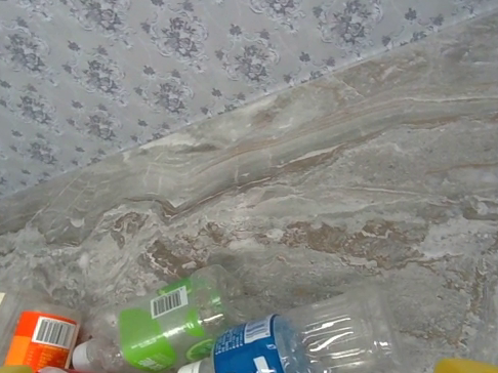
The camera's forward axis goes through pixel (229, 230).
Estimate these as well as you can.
1. With axes x right, y up, z backward, give the vector in m that goes from the camera to the white-capped bottle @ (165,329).
[-0.050, -0.076, -0.308]
